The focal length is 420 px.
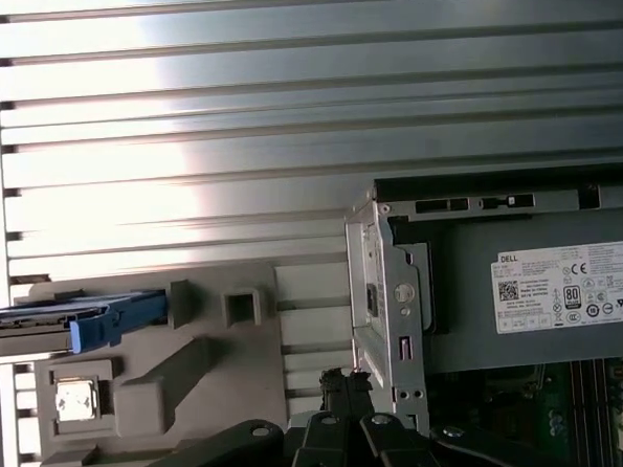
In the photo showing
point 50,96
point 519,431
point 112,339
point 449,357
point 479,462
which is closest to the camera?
point 479,462

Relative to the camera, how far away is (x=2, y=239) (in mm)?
374

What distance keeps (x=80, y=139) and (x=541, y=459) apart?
41.3 centimetres

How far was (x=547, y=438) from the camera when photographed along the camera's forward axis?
1.147 feet

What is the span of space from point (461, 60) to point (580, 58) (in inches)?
4.42

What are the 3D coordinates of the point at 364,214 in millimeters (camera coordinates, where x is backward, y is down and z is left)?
(-287, -13, -37)

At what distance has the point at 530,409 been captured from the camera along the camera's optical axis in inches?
13.77

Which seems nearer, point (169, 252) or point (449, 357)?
point (449, 357)

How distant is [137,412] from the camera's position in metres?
0.224

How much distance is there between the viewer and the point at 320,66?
382mm

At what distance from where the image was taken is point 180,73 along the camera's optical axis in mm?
381

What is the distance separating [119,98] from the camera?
0.380 meters

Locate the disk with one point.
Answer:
[76,323]

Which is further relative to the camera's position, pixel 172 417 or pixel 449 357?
pixel 172 417

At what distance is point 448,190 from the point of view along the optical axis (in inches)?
8.17

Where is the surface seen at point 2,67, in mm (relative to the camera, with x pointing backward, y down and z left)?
(-381, -151, 282)

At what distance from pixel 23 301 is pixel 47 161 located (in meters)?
0.127

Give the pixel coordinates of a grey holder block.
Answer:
(190, 375)

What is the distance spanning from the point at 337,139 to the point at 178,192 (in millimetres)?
152
